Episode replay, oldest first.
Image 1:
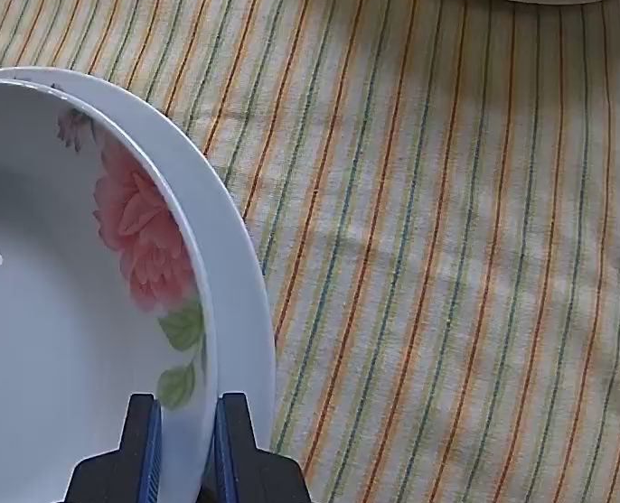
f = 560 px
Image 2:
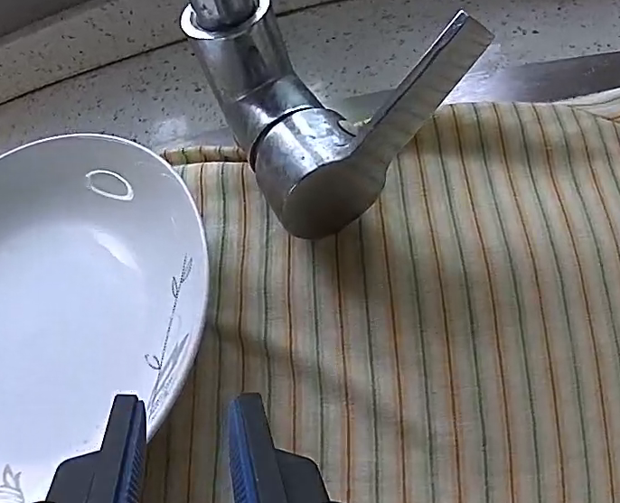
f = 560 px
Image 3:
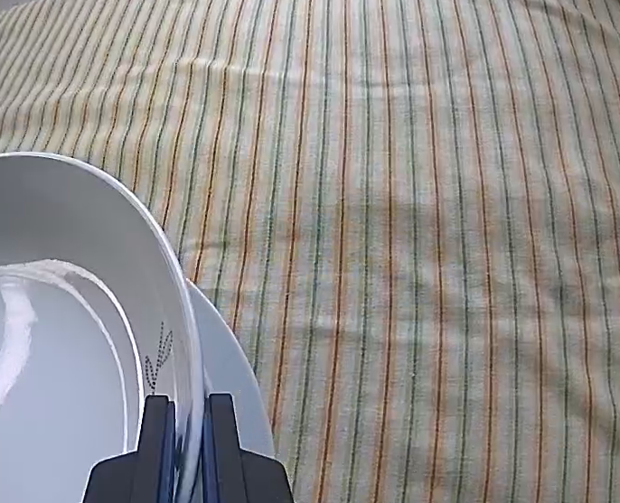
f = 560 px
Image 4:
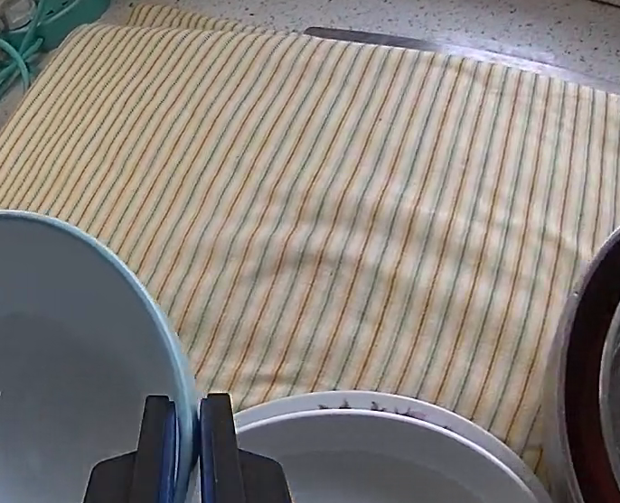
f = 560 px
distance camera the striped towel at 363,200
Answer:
Roughly 28.2cm.
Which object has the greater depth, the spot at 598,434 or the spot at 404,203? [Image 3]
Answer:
The spot at 404,203.
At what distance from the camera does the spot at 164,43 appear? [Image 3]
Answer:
Roughly 27.9cm.
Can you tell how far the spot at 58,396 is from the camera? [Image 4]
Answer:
Roughly 13.8cm.
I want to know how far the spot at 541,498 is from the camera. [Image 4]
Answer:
Roughly 16.3cm.
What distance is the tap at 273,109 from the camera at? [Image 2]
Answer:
Roughly 20.7cm.
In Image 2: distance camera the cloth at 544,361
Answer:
Roughly 18.4cm.
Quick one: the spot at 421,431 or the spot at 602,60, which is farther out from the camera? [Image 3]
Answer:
The spot at 602,60.
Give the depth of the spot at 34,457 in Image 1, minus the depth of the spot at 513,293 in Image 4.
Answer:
-11.0cm.
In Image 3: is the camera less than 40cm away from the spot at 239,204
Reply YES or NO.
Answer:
YES.
